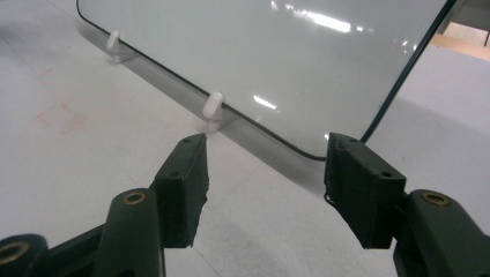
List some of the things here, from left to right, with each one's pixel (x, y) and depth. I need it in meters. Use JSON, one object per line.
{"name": "white plastic hook", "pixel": [120, 55], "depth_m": 0.295}
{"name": "white plastic hook", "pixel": [218, 118], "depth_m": 0.212}
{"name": "white glossy board", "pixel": [305, 70], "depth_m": 0.172}

